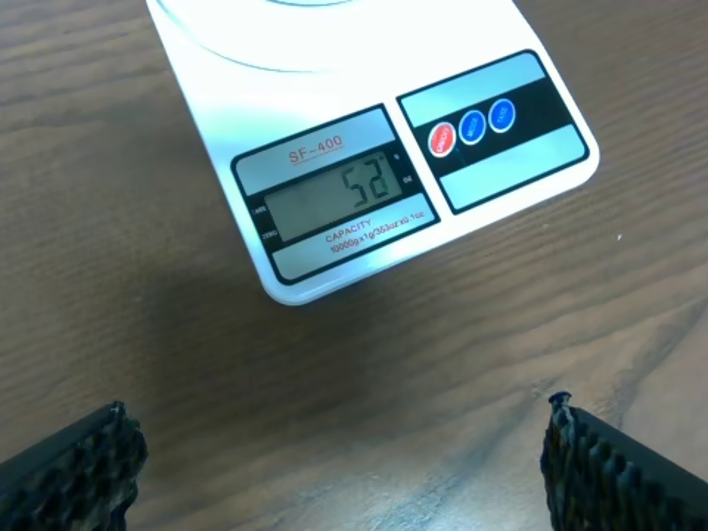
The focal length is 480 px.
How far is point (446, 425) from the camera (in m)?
0.18
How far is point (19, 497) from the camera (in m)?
0.06
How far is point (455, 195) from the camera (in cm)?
19.3
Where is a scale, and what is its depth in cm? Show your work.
Location: (391, 124)
Edge pixels: (210, 159), (528, 25)
Size in the image = √((528 - 210)² + (159 - 25)²) = 345 px
Real size ≈ 15.1 cm
Depth = focal length × real size / size in the image = 480 × 15.1 / 345 = 21.0 cm
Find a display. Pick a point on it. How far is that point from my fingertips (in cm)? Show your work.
Where the fingertips would meet: pixel (338, 436), depth ≈ 9.5 cm
Display: pixel (359, 185), depth ≈ 19.1 cm
Forward = object depth - fingertip depth = 19.1 - 9.5 = 9.6 cm
Right of the fingertips ≈ 0.7 cm
Down from the fingertips ≈ -6.6 cm
Straight-line distance = √(forward² + right² + down²) = √(9.6² + 0.7² + (-6.6)²) = 11.7 cm
